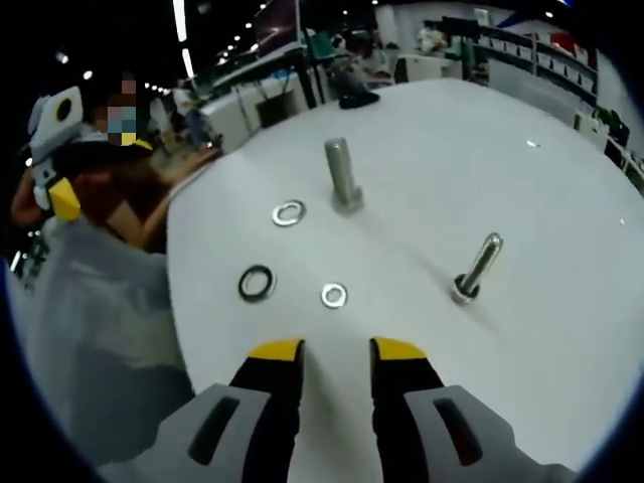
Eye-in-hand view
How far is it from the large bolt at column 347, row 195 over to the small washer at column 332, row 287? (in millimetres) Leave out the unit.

83

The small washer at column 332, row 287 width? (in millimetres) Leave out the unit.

19

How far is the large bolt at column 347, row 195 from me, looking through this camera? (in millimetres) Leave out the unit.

187

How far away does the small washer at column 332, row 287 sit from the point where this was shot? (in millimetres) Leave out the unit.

154

